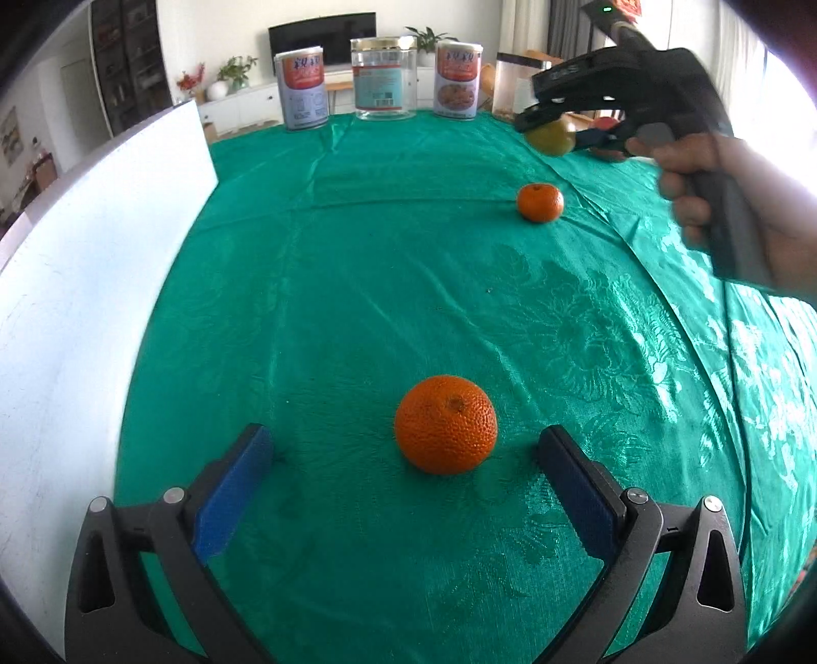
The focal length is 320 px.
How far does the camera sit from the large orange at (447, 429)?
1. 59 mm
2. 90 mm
2.
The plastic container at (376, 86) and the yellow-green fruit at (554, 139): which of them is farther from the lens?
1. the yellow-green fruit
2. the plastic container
2.
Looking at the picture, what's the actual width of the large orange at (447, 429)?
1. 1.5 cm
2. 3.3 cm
2.
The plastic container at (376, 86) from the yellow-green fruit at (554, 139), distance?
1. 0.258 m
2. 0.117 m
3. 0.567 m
1.
